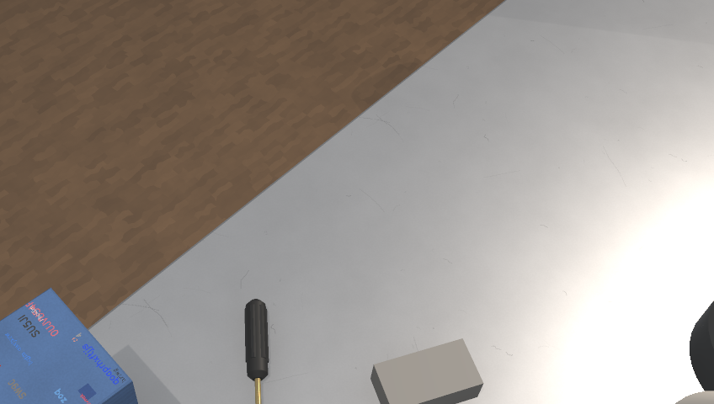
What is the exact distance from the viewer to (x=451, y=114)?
0.606m

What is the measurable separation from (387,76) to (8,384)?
1214 millimetres

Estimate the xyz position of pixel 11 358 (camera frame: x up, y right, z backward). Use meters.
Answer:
(-0.061, -0.135, -0.361)

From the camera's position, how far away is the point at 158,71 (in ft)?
4.870

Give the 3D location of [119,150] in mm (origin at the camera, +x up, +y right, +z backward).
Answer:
(77, -354, -1385)

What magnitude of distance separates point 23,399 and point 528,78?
40.3 cm

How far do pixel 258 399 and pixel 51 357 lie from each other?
0.133 m

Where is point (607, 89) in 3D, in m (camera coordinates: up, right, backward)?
(0.076, 0.170, -0.632)

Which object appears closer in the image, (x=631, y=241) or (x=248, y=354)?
(x=248, y=354)

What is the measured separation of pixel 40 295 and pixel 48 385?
0.040m

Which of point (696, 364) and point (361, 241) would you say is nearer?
point (696, 364)

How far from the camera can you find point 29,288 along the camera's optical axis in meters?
1.236

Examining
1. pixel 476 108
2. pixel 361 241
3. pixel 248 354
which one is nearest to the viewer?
pixel 248 354

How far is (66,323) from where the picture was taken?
372 millimetres

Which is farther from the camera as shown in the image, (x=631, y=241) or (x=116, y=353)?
(x=631, y=241)

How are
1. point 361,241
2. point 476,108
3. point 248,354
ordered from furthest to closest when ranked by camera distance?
point 476,108 → point 361,241 → point 248,354

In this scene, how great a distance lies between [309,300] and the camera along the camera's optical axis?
51.5cm

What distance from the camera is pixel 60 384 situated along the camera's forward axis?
35.7cm

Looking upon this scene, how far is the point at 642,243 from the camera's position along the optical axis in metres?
0.558

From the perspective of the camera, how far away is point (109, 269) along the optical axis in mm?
1264

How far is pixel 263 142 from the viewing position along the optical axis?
141.8 centimetres

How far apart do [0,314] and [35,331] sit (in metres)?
0.911

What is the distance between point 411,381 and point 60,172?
1.002m
